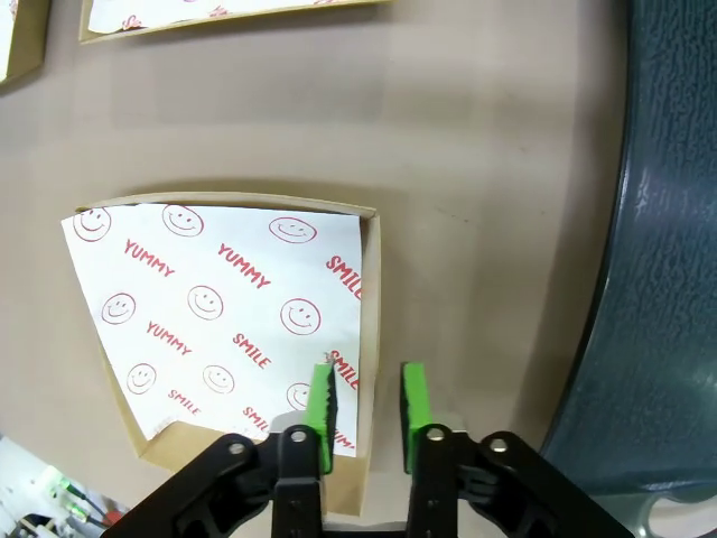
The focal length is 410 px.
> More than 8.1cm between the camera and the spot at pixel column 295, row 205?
yes
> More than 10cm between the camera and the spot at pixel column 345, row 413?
yes
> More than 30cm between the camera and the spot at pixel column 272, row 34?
no
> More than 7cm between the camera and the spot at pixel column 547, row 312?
yes
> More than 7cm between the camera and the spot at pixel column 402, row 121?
yes
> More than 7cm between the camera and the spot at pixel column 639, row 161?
yes
